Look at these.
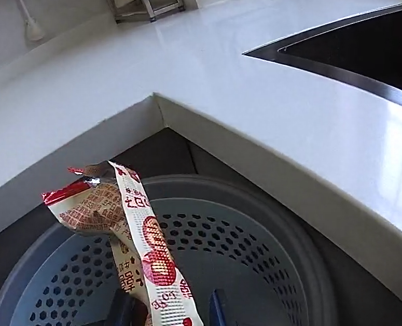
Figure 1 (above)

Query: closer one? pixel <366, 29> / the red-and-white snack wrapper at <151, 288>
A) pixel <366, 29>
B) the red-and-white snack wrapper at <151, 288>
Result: B
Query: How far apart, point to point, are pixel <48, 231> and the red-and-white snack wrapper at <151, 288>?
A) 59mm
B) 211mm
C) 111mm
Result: B
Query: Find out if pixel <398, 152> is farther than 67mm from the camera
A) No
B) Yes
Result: B
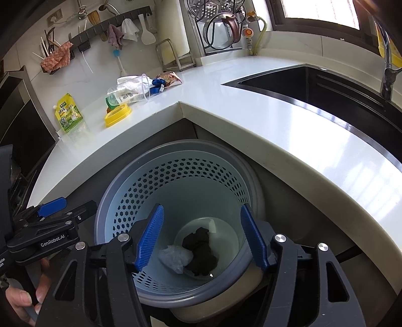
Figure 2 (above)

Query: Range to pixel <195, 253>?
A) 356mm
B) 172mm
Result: A
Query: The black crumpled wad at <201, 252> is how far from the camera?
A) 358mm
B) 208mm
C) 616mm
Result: A
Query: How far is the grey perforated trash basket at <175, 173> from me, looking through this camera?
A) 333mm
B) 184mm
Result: A
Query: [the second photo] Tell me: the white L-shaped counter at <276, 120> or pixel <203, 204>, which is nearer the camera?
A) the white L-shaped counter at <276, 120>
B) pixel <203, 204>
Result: A
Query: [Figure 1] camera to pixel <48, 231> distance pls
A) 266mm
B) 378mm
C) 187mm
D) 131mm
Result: A
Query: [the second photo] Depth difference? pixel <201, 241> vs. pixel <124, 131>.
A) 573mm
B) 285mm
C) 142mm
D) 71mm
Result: C
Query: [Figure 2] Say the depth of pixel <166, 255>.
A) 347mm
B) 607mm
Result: A
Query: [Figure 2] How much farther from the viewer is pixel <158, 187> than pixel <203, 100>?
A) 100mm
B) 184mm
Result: A
